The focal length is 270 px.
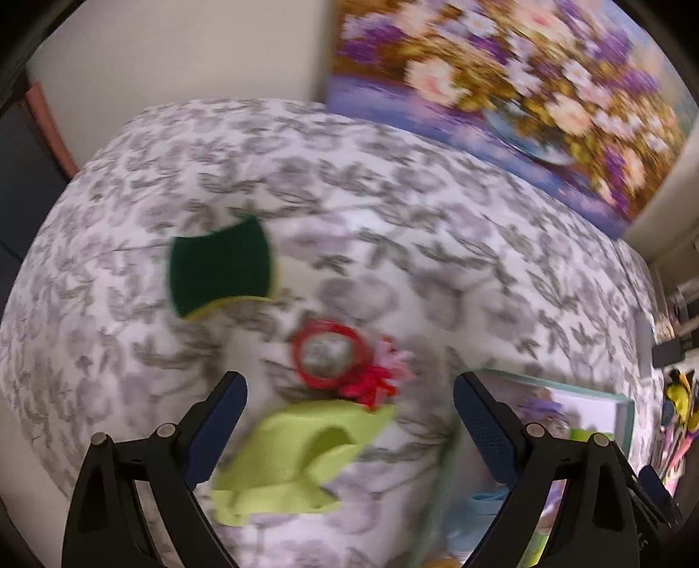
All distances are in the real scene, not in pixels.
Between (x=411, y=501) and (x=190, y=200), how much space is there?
390 mm

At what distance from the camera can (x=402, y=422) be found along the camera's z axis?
19.9 cm

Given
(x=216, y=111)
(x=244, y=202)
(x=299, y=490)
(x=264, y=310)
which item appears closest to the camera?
(x=299, y=490)

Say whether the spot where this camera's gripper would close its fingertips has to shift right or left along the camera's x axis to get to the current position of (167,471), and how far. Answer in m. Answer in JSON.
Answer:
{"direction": "left", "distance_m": 0.047}

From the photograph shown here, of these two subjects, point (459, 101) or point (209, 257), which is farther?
point (459, 101)

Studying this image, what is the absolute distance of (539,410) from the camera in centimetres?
15.7

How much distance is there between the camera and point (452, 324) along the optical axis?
0.233m

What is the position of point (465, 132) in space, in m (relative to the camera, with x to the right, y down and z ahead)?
(0.175, -0.250, 0.314)

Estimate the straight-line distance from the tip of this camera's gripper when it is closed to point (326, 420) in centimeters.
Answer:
6.8

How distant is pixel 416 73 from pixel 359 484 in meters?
0.475

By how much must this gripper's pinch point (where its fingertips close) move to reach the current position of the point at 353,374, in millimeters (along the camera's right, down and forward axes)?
(4, 20, 64)

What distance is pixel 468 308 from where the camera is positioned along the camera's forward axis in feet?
0.790

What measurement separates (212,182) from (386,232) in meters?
0.224

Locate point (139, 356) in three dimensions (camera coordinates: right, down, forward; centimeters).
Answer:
(-20.1, 5.4, 19.7)

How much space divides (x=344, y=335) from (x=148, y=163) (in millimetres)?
409

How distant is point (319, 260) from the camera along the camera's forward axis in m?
0.249

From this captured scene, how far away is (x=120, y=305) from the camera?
8.37 inches

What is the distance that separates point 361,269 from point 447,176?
190 mm

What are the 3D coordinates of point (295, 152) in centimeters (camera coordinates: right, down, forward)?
(-6.8, -19.3, 30.8)

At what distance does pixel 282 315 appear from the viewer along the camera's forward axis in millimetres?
226

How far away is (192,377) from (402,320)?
19.2cm

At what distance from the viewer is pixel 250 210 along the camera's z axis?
0.877 feet

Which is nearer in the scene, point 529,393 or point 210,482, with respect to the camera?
point 210,482

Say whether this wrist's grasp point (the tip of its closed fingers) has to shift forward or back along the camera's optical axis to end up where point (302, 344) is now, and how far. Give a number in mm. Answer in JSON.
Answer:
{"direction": "forward", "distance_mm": 74}

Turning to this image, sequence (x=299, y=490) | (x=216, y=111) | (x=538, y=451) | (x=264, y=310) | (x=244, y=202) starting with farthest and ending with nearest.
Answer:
(x=216, y=111) → (x=244, y=202) → (x=264, y=310) → (x=299, y=490) → (x=538, y=451)

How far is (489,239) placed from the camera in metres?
0.270

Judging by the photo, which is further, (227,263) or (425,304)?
(425,304)
